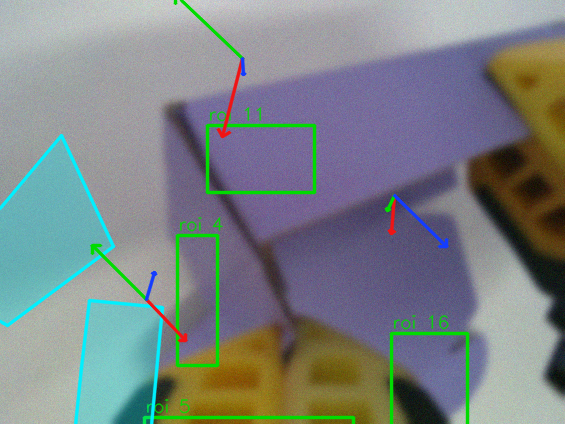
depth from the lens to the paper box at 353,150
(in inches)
3.3 inches
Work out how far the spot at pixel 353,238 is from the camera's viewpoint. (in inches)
9.1 inches
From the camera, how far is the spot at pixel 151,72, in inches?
7.7 inches
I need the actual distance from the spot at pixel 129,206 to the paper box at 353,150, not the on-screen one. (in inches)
5.4 inches
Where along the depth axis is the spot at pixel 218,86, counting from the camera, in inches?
8.3 inches
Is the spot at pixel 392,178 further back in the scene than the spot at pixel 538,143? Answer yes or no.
no
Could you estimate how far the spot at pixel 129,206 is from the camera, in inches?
7.1 inches
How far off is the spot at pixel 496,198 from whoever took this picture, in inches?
5.0 inches
